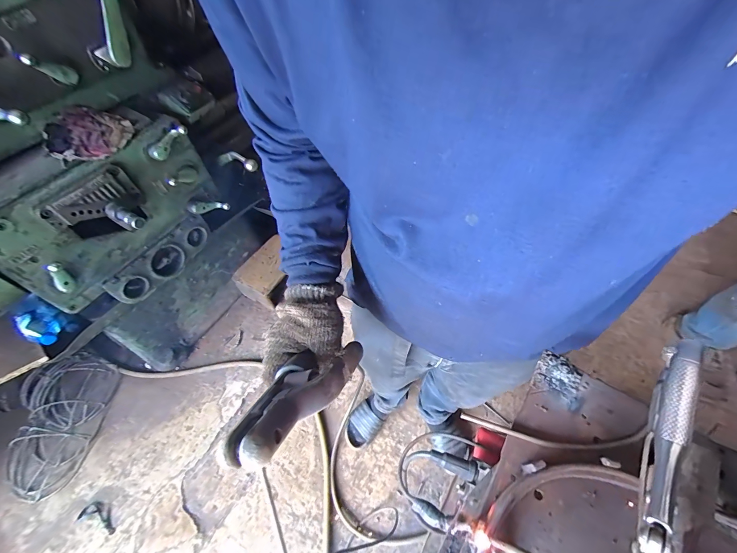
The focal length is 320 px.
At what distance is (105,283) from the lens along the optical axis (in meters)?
0.88

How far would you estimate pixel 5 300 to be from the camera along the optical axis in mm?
730

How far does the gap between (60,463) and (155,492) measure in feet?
1.19

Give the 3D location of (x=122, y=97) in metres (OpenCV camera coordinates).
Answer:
(-0.686, -0.498, 0.884)

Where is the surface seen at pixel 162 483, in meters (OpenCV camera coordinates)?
(-0.663, 0.666, 1.021)

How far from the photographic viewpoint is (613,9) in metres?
0.13

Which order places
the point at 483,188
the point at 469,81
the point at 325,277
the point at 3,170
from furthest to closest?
the point at 3,170 → the point at 325,277 → the point at 483,188 → the point at 469,81

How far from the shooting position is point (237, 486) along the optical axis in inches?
39.57

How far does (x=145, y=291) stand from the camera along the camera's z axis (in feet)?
3.13

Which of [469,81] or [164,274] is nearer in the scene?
[469,81]

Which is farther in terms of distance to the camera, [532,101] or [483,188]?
[483,188]

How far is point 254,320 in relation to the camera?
53.32 inches

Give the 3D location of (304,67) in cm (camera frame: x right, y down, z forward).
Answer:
(-4.1, -13.5, 20.5)

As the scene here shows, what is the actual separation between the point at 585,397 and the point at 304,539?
96.6cm

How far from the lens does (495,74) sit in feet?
0.52

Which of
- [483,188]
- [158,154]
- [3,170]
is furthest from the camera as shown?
[158,154]

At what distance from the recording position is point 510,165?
0.19m

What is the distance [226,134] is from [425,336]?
1.10 m

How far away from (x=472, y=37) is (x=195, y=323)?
4.591ft

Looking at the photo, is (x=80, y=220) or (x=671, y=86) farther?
(x=80, y=220)

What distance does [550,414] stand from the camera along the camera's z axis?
303 mm

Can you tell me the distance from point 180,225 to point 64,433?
82.5cm

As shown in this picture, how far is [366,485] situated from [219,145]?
1200mm
